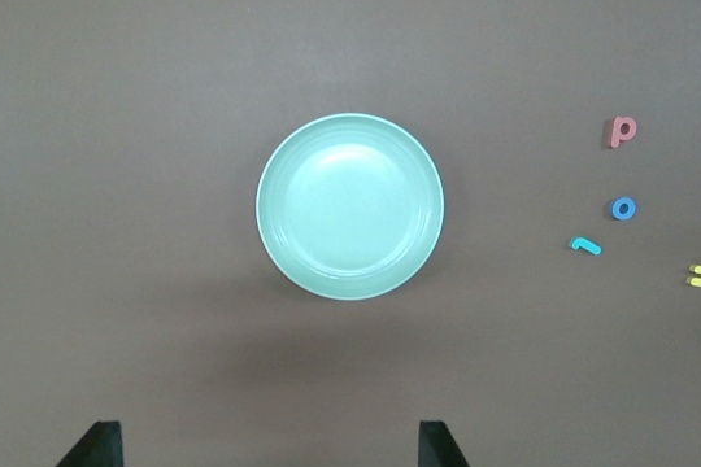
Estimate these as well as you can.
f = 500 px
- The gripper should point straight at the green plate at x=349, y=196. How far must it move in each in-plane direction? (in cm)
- The alignment correction needed for the green plate in the gripper's frame is 5.9 centimeters right and 7.7 centimeters up.
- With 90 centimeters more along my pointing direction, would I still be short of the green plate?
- no
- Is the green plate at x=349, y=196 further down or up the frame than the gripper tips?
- In the frame, the green plate at x=349, y=196 appears further up.
